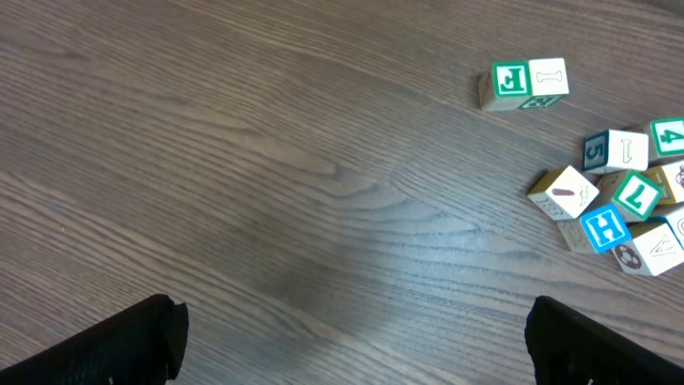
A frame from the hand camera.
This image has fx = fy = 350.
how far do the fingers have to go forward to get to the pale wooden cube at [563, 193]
6.6 inches.
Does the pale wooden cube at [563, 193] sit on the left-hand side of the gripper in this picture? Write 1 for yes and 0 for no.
0
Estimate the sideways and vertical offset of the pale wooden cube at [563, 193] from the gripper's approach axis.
Right: 6.7 inches; down: 1.7 inches.
